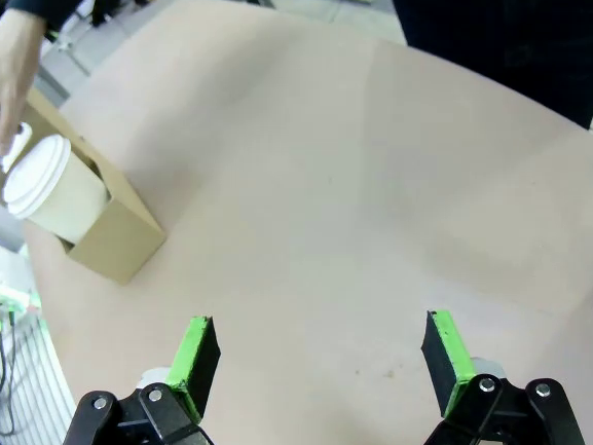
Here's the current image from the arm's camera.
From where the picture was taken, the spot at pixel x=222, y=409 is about 30.0 cm away.
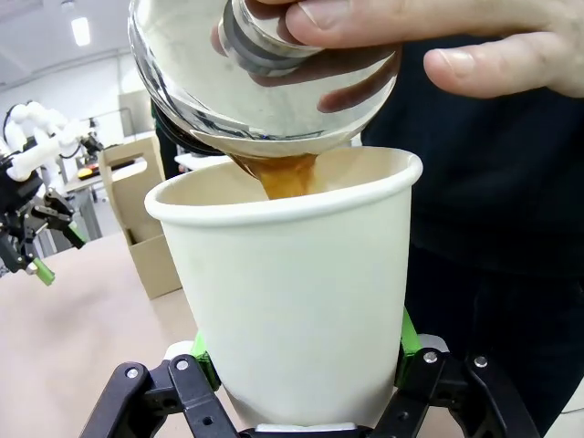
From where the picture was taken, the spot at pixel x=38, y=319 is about 42.7 cm away.
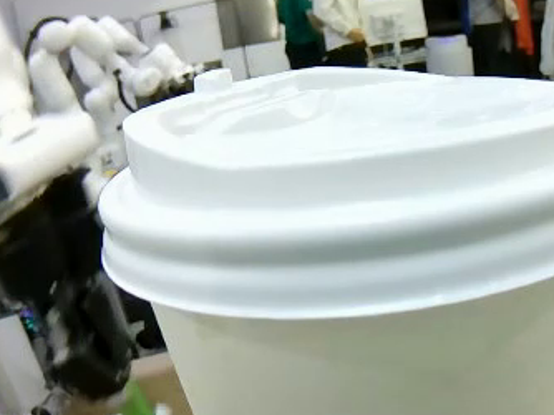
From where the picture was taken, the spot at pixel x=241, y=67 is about 600.8 cm away.
